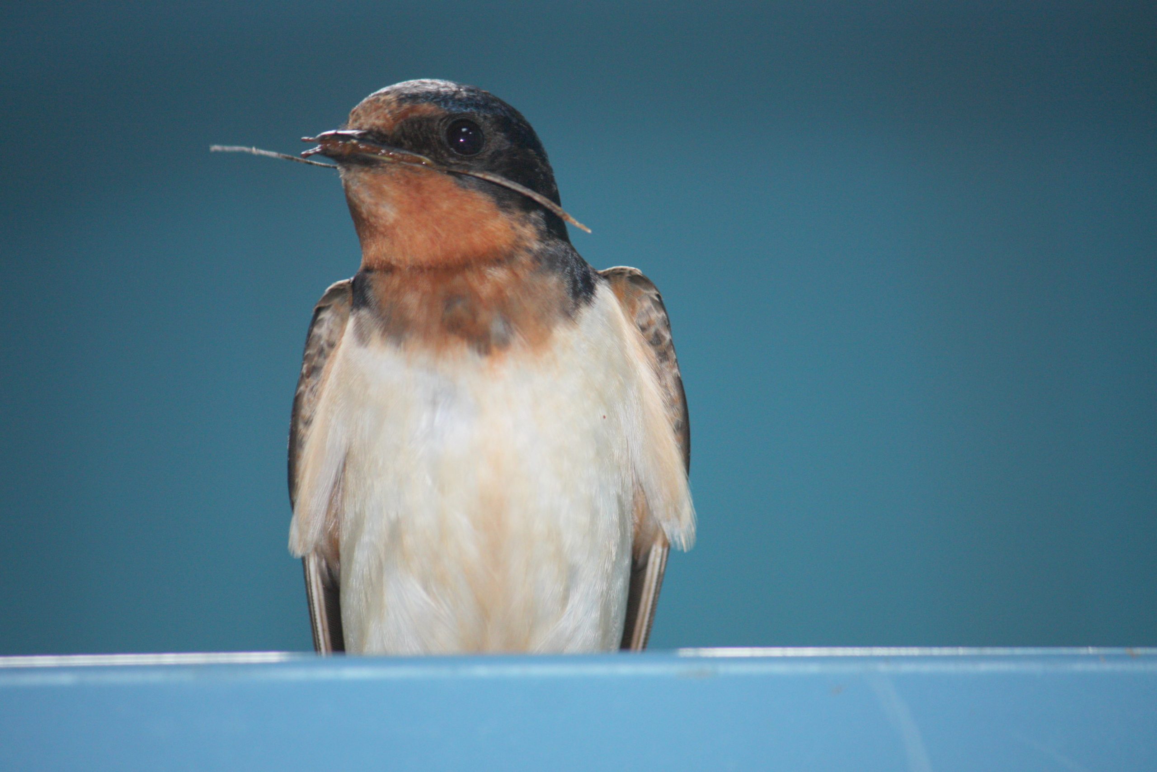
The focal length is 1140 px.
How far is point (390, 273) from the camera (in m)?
0.137
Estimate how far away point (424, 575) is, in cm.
13.7
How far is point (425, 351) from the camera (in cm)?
13.5
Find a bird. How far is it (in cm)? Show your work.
Pixel: (478, 404)
Edge pixels: (432, 80), (515, 650)
Size in the image = sqrt((515 - 432)^2 + (650 - 80)^2) = 576 px
Real size: about 6.9 cm
Distance = focal length * real size / size in the image = 1140 * 6.9 / 576 = 13.7 cm
